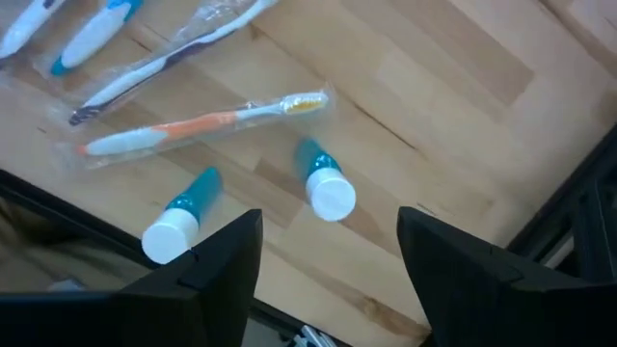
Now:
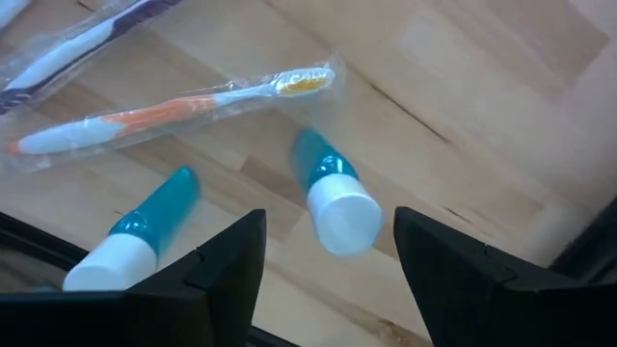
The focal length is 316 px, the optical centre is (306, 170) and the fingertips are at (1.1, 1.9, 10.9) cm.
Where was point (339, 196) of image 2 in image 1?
[326, 180]
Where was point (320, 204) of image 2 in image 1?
[315, 188]
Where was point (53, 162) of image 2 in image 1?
[110, 162]
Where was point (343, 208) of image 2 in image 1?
[328, 189]
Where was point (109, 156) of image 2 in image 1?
[152, 158]
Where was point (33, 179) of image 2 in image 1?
[93, 175]
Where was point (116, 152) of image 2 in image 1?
[158, 155]
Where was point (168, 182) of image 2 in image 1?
[199, 178]
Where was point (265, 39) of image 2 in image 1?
[276, 71]
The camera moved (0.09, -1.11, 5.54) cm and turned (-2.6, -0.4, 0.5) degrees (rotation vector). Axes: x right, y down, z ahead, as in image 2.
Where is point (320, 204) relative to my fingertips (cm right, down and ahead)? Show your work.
In image 1: (315, 188)
Lens distortion: small
With the camera's turn undone = (315, 188) rotated by (2.6, 0.4, -0.5) degrees = (317, 174)
Disparity in y = 174 - 204 = -30 px
Pixels from centre = 174 - 170 = 4 px
Depth = (focal length * move down - pixels from centre * move ahead) / disparity = (316 * (-1.11) - 4 * 5.54) / (-30) = (-350.76 - 22.16) / (-30) = -372.92 / (-30) = 12.4 cm
Right of the camera = (x - centre x) * depth / focal length = (320 - 306) * 12.4 / 316 = 0.5 cm
Down from the camera = (y - centre y) * depth / focal length = (204 - 170) * 12.4 / 316 = 1.3 cm
From the fingertips = (right, down, depth) - fingertips = (0.5, 1.3, 12.4) - (1.1, 1.9, 10.9) = (-0.6, -0.6, 1.5) cm
Between the fingers? no
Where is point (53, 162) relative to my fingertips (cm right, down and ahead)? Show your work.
In image 1: (110, 162)
Lens distortion: small
With the camera's turn undone = (110, 162) rotated by (2.6, 0.4, -0.5) degrees = (113, 149)
Disparity in x = 113 - 53 = 60 px
Pixels from centre = 113 - 306 = -193 px
Depth = (focal length * move right - pixels from centre * move ahead) / disparity = (316 * 0.09 - (-193) * 5.54) / 60 = (28.44 - (-1069.22)) / 60 = 1097.66 / 60 = 18.3 cm
Right of the camera ~ -14.8 cm
Down from the camera ~ -0.5 cm
From the fingertips = (right, down, depth) - fingertips = (-14.8, -0.5, 18.3) - (1.1, 1.9, 10.9) = (-15.9, -2.4, 7.4) cm
Between the fingers? no
